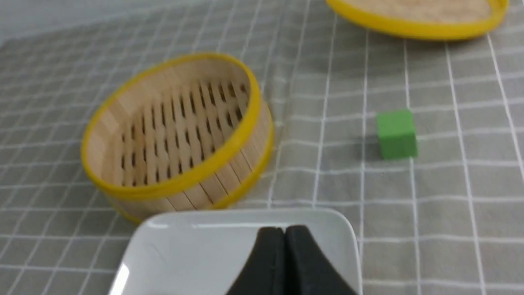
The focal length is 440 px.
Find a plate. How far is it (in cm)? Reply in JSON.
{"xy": [398, 27], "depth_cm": 50.2}
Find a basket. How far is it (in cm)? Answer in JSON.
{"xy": [178, 141], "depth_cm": 53.5}
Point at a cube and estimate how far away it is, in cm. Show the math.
Pixel: (395, 121)
Endpoints: (393, 111), (399, 158)
Apparent span = sqrt((399 - 393)^2 + (158 - 111)^2) = 47 px
Physical span: about 4.9 cm
Depth = focal length * physical span / apparent span = 440 * 4.9 / 47 = 45.9 cm
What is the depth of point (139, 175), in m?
0.514
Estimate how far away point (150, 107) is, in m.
0.591
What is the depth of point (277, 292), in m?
0.083
